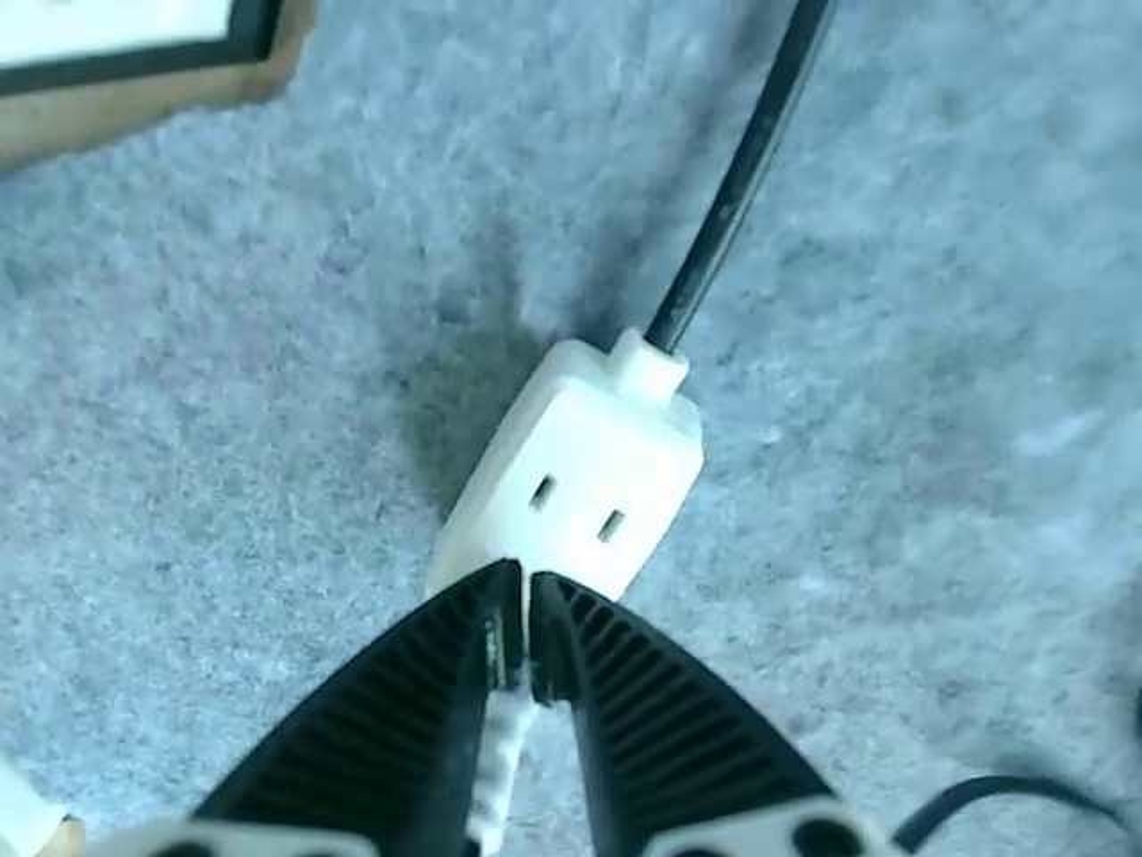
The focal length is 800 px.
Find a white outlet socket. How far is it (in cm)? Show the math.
Pixel: (571, 468)
Opposite edges: (491, 438), (661, 537)
Size in the image = √((661 - 491)² + (537 - 438)²) = 197 px
Actual size ≈ 3.2 cm
Depth = focal length · actual size / size in the image = 800 · 3.2 / 197 = 13.0 cm
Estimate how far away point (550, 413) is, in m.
0.121
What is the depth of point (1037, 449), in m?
0.141
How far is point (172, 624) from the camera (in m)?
0.163
